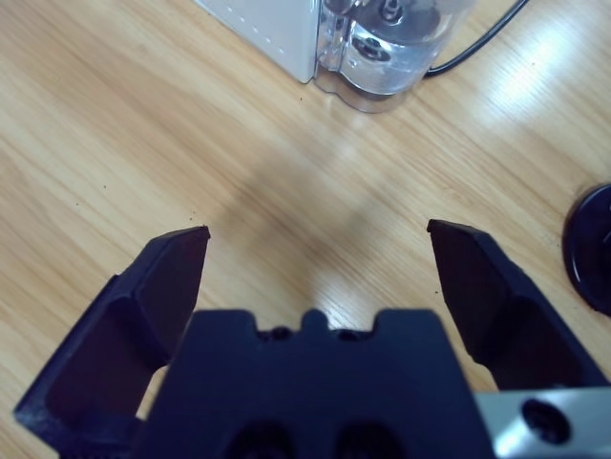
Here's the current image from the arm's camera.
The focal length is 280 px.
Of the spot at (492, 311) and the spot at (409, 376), the spot at (492, 311) is lower.
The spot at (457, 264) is 11.6 centimetres above the table.
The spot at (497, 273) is 13.7 centimetres above the table.
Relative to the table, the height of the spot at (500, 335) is 13.5 centimetres.
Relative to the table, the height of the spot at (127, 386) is 13.5 centimetres.
